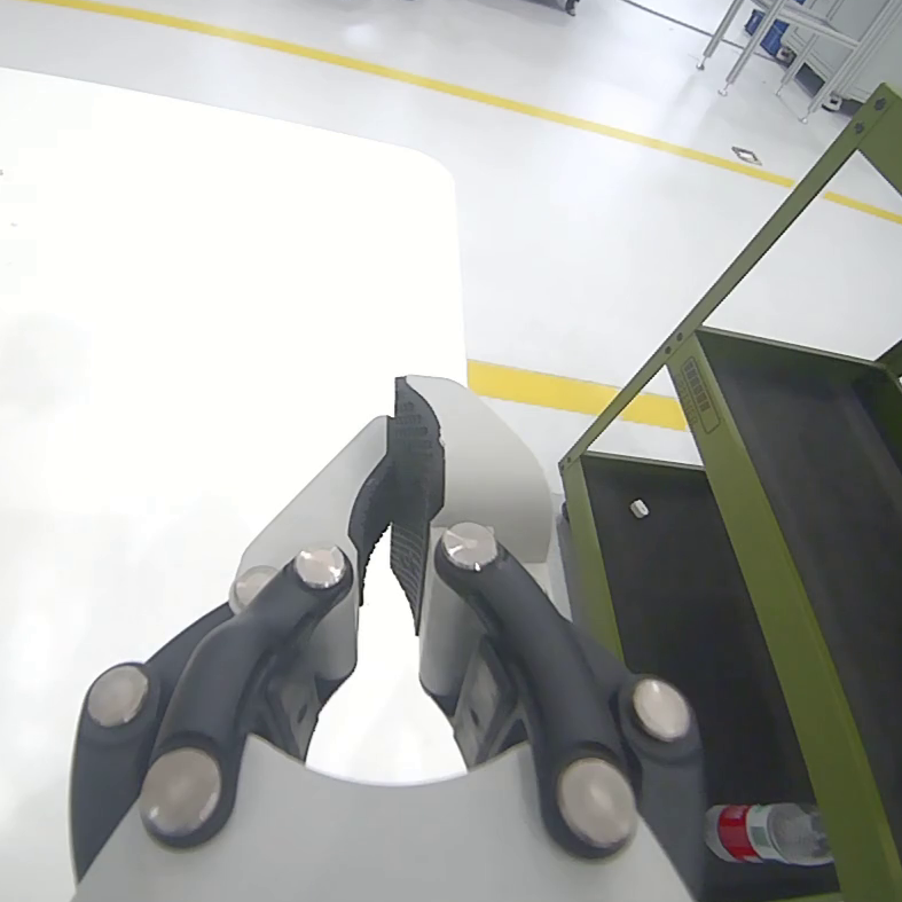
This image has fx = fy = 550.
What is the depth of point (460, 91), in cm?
208.2
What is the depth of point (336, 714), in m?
0.254
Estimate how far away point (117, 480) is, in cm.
29.9
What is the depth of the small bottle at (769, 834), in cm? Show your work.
True span ~ 6.3 cm
Edge pixels: (769, 804), (769, 861)
Span in the image = 861 - 804 = 57 px
Distance = focal length * true span / span in the image = 550 * 6.3 / 57 = 60.8 cm
